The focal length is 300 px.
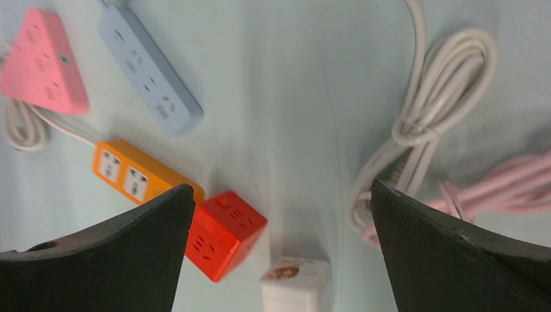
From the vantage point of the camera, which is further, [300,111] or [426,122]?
[300,111]

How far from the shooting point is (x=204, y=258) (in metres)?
0.300

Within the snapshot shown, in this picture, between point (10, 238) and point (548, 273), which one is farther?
point (10, 238)

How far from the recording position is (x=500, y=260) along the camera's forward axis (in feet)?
0.198

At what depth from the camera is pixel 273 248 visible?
1.099 feet

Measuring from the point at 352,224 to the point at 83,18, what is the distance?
0.444 meters

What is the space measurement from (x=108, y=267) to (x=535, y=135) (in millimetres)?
281

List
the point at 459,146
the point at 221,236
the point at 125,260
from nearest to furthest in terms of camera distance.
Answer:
the point at 125,260 → the point at 459,146 → the point at 221,236

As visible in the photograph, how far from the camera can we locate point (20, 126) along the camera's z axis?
46.6cm

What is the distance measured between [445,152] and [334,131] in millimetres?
97

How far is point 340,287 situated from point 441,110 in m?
0.196

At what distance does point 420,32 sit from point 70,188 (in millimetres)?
526

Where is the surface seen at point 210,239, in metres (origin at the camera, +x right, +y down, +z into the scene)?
(-0.062, 0.081, 0.294)

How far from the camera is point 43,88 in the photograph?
0.421 metres

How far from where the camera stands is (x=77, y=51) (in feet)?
1.422

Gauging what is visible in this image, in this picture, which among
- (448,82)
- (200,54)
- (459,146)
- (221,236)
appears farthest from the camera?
(200,54)

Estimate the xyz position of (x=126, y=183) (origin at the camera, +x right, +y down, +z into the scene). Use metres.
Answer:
(-0.184, 0.034, 0.379)

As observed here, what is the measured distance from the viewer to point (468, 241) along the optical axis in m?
0.077

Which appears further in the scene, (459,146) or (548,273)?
(459,146)

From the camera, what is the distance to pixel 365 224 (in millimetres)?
245

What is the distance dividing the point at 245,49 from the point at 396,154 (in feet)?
0.612

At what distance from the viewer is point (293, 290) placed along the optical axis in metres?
0.265

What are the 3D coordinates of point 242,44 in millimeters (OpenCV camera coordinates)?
(-35, -117, 319)
